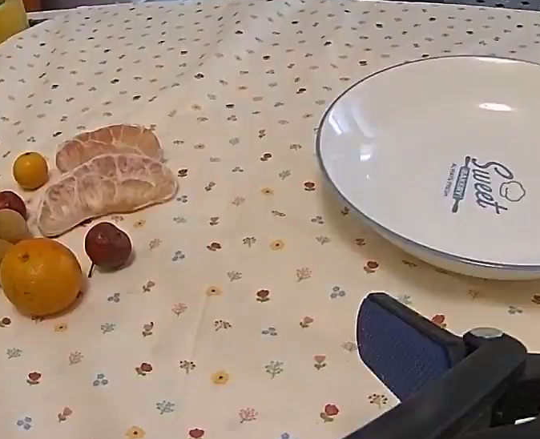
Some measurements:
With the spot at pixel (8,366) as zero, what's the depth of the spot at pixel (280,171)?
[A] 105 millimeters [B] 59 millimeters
A
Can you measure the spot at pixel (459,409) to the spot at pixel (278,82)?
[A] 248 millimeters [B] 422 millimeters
B
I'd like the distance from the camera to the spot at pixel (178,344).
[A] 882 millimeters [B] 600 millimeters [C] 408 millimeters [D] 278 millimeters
D
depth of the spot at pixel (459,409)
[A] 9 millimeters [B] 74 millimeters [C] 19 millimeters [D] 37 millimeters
B
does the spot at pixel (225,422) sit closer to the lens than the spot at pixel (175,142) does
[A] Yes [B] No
A
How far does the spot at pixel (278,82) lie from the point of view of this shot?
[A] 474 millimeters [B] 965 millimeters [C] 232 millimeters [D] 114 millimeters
A
